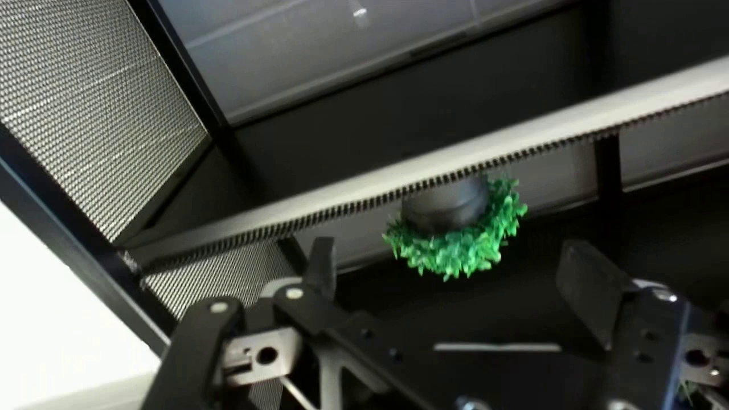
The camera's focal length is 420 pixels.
**Question:** How far from the camera would you say the spot at column 47, row 107 is, in centimeters?
**Answer:** 36.3 centimeters

**Question:** quick q: the spot at column 146, row 210 under 90 centimeters from the cam?
**Answer:** Yes

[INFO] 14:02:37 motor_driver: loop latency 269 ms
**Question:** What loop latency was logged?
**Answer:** The logged loop latency was 269 ms.

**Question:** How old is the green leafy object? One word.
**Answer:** Unknown

**Question:** Measure the point located at column 398, row 134 to the spot at column 43, row 189, straight line. Use centimeters.
**Answer:** 28.9 centimeters

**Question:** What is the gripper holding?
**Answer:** The gripper doesn't appear to be holding anything.

**Question:** The spot at column 555, row 41 and the spot at column 142, row 49: which of them is farther from the lens?
**Answer:** The spot at column 142, row 49

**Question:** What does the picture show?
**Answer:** A robot gripper's two dark jaws are in front of a black-framed structure with mesh panels, a pale ribbed-edged bar, and a green leafy object around a dark round one.

